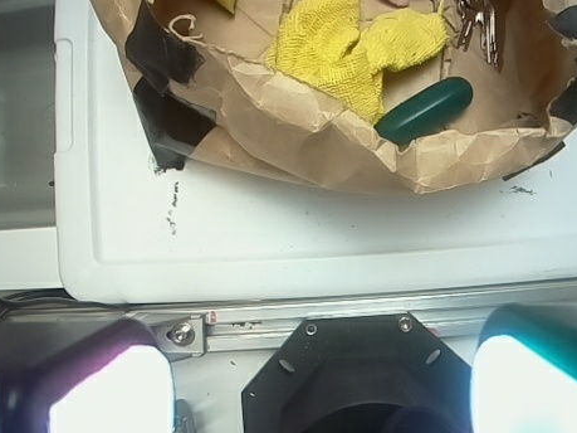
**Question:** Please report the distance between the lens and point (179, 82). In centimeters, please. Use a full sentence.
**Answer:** Seen from the camera, point (179, 82) lies at a depth of 17.9cm.

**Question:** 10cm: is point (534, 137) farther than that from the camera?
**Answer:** Yes.

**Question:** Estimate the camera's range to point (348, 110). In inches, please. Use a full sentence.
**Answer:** The estimated depth of point (348, 110) from the camera is 6.4in.

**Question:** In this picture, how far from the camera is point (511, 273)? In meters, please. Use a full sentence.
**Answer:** The camera sees point (511, 273) at a depth of 0.266m.

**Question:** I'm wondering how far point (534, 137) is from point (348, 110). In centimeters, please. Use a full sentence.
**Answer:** From point (348, 110) to point (534, 137) it is 8.0cm.

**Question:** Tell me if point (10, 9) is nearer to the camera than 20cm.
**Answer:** No.

